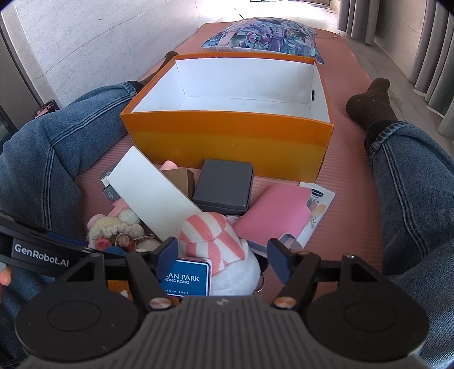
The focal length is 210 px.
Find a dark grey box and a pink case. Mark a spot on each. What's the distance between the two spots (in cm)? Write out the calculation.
Dark grey box: pixel (224, 185), depth: about 28.6 cm
Pink case: pixel (281, 212), depth: about 24.1 cm
Difference in the image plane: about 7.3 cm
Depth difference = 28.6 - 24.1 = 4.5 cm
Total distance = sqrt(difference in the image plane^2 + depth difference^2) = sqrt(7.3^2 + 4.5^2) = 8.6 cm
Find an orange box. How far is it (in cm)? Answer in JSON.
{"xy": [167, 121], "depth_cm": 27.3}
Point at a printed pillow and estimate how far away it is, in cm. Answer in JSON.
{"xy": [271, 35], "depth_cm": 46.9}
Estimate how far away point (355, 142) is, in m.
0.35
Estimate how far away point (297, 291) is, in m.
0.06
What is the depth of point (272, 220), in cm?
23.6
